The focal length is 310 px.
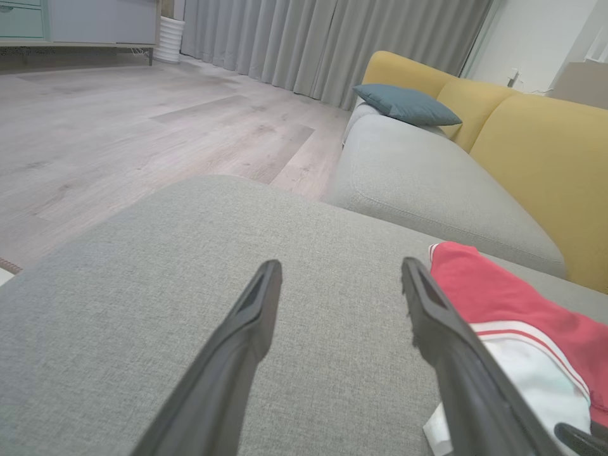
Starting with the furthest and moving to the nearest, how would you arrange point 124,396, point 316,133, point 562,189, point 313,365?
point 316,133 → point 562,189 → point 313,365 → point 124,396

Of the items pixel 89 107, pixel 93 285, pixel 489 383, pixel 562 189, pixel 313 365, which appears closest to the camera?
pixel 489 383

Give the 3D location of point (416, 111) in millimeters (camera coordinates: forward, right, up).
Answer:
(1566, 582, 603)

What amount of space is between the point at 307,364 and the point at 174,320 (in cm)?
10.3

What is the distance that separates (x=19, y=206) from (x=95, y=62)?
77.21 inches

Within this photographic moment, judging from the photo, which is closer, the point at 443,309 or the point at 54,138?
the point at 443,309

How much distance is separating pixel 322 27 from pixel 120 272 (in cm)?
366.3

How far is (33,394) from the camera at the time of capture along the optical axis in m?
0.180

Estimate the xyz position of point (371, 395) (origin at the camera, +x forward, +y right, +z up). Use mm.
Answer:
(208, 47, -118)

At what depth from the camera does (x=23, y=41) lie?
1.678 m

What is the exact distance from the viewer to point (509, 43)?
2142 millimetres

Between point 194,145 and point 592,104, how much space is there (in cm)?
176.6

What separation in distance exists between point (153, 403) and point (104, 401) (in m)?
0.027

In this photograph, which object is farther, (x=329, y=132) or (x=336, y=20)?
(x=336, y=20)

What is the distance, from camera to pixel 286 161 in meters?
1.628

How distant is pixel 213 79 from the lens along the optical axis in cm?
293.4

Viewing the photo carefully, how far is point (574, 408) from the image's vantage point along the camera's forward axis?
0.175m

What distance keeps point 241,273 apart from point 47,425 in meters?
0.159

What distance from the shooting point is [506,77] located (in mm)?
2026

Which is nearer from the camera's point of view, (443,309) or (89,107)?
(443,309)

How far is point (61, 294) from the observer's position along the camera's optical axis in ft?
0.800

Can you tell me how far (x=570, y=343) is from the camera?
22.0 centimetres

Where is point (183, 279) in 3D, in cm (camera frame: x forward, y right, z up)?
(27.2, -10.0, -4.4)
